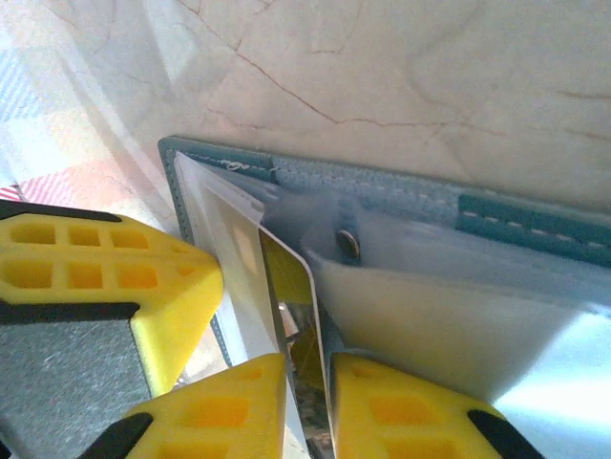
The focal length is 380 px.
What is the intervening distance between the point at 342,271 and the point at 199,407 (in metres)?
0.04

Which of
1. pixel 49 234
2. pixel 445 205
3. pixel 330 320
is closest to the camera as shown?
pixel 445 205

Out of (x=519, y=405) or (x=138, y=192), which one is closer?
(x=519, y=405)

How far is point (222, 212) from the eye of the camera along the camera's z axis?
9.8cm

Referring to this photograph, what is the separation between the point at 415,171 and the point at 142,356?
0.253 feet

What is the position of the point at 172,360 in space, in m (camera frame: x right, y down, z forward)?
(-0.035, 0.035, 0.102)

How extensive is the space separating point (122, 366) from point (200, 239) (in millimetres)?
47

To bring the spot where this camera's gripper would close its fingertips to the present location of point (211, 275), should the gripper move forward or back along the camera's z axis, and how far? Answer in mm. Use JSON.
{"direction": "forward", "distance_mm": 22}

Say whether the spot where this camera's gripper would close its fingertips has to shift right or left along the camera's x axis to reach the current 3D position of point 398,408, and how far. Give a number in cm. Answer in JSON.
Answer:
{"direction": "right", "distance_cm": 1.7}

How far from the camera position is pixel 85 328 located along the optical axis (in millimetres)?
81

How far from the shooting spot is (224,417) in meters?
0.07

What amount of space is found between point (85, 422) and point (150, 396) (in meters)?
0.02

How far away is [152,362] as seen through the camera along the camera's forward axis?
0.10 metres

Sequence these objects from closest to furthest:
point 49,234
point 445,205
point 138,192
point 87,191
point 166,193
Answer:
point 445,205 < point 49,234 < point 166,193 < point 138,192 < point 87,191

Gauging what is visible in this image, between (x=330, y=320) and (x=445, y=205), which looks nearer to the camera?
(x=445, y=205)

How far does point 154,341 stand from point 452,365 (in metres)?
0.07

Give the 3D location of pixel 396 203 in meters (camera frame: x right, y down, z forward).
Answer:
(0.017, -0.005, 0.067)

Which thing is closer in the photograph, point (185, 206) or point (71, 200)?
point (185, 206)

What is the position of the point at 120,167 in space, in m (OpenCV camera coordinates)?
(-0.082, -0.029, 0.170)

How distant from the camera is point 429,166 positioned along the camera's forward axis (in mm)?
61

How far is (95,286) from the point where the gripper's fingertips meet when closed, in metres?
0.06

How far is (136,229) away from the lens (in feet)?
0.39

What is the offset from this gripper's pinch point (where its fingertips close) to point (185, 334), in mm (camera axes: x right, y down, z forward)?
(-34, -6, 13)

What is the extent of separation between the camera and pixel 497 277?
0.06 m

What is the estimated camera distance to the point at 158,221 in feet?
0.54

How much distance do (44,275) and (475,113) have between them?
0.10m

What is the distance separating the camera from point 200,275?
111 mm
